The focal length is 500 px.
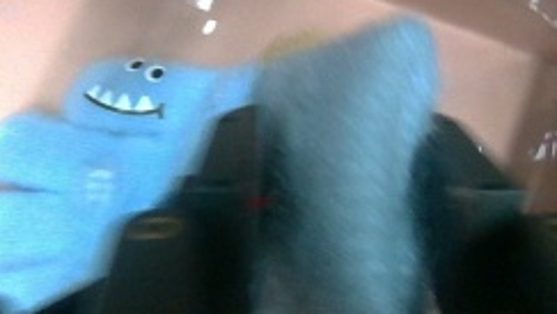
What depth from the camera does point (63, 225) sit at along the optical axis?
13.1cm

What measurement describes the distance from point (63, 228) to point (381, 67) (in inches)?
3.62

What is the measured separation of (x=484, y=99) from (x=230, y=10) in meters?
0.081

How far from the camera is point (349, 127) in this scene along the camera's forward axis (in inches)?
3.47

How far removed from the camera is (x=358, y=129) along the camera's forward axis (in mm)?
87

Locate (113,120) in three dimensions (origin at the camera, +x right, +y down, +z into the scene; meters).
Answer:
(-0.044, -0.010, 0.132)

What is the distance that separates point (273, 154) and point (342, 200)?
19mm

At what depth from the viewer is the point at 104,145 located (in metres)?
0.132

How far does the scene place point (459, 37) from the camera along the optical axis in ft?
0.477

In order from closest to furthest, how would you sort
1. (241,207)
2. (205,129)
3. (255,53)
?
(241,207), (205,129), (255,53)

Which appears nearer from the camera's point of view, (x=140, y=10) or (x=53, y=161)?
(x=53, y=161)

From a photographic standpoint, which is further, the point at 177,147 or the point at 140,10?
the point at 140,10

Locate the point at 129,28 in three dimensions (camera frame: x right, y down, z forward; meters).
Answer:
(-0.047, -0.041, 0.156)

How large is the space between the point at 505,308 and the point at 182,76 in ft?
0.307

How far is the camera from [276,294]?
93 mm

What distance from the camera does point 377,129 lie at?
0.087m

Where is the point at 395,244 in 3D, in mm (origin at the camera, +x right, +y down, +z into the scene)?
(19, 14, 83)

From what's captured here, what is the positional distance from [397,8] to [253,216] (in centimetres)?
10.0

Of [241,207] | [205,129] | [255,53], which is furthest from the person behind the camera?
[255,53]

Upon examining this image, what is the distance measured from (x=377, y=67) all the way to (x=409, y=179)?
2.1 cm

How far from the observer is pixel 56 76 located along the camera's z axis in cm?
15.7

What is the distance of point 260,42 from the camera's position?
15.2cm

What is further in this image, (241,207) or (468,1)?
(468,1)
